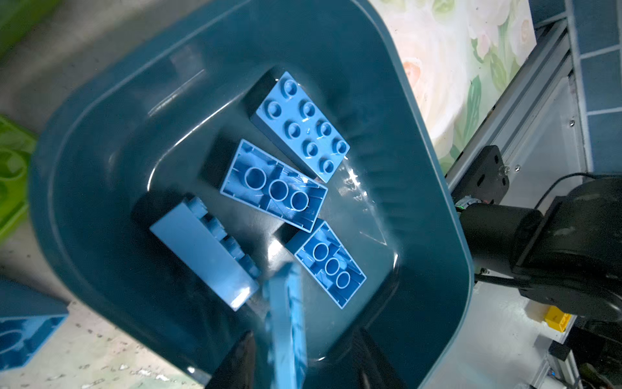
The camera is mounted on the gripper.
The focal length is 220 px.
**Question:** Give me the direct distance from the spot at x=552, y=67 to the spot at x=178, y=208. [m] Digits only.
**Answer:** 0.475

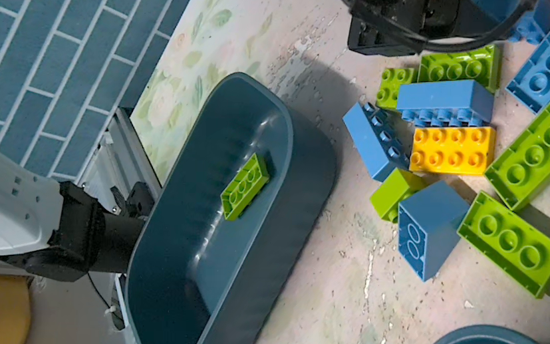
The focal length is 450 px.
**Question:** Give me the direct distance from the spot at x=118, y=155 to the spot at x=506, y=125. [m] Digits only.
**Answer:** 0.664

